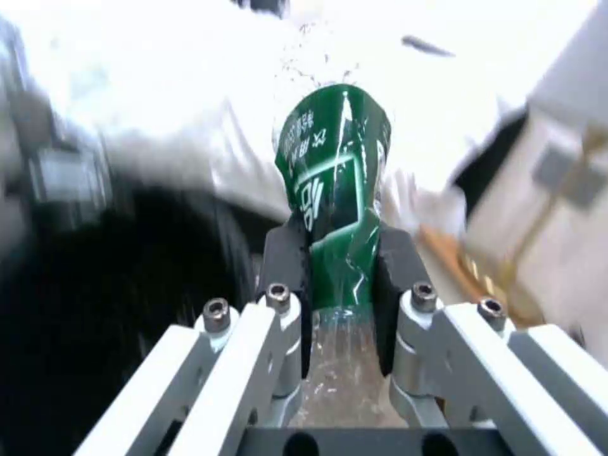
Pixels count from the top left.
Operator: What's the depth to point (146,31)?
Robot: Roughly 55.6 centimetres.
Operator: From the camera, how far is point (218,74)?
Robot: Roughly 62.4 centimetres.
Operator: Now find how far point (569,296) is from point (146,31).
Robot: Roughly 114.4 centimetres.
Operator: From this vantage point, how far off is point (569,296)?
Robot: Roughly 85.4 centimetres.
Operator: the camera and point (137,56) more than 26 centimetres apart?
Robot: Yes.
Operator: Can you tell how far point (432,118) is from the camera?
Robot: Roughly 98.4 centimetres.
